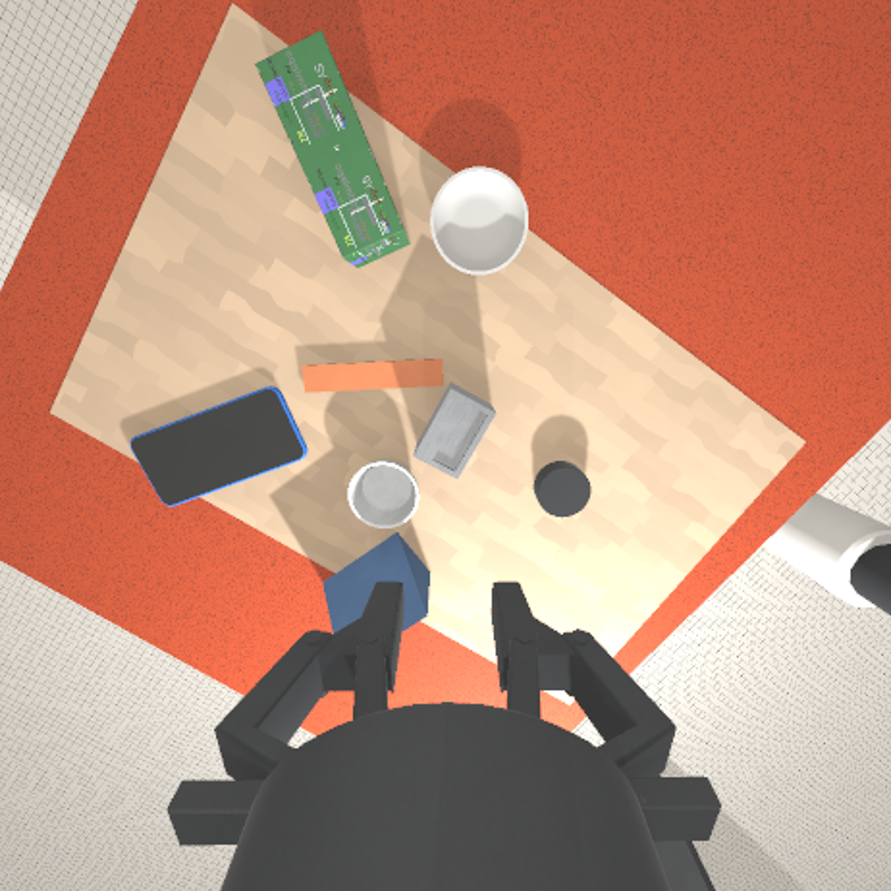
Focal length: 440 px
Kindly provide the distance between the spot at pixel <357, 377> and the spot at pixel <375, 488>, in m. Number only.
0.110
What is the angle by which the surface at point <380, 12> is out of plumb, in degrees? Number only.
90
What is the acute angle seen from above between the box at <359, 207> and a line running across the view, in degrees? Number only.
67
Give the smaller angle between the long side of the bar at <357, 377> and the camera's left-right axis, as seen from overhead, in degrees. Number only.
3
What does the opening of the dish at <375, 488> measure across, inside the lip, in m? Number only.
0.061
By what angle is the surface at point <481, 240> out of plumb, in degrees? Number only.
90
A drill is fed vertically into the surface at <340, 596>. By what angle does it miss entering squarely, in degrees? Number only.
52
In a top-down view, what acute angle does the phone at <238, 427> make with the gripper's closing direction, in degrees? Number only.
20
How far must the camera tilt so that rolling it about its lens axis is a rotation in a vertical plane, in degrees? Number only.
75
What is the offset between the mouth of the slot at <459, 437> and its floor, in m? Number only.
0.005
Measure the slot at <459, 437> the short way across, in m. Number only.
0.022
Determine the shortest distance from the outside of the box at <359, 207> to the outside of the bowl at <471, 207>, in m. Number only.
0.020
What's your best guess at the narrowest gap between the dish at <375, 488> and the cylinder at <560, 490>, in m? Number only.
0.113
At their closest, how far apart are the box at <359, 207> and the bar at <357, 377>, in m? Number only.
0.081
